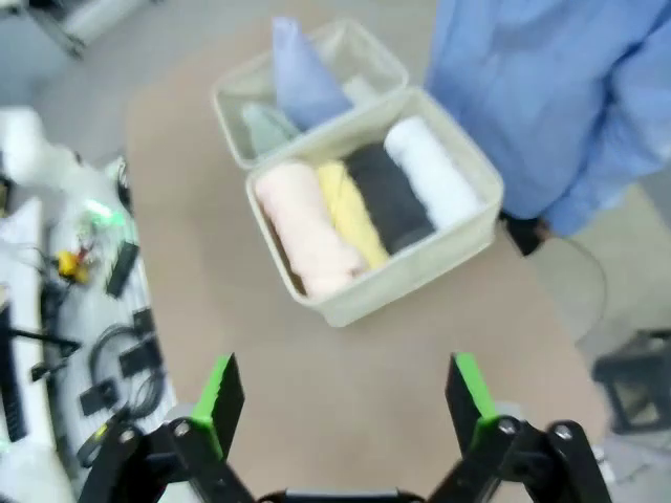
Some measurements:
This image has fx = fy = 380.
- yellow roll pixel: (345, 212)
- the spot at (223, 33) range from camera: 91.8 inches
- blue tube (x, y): blue tube not visible
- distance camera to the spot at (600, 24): 12.2 inches
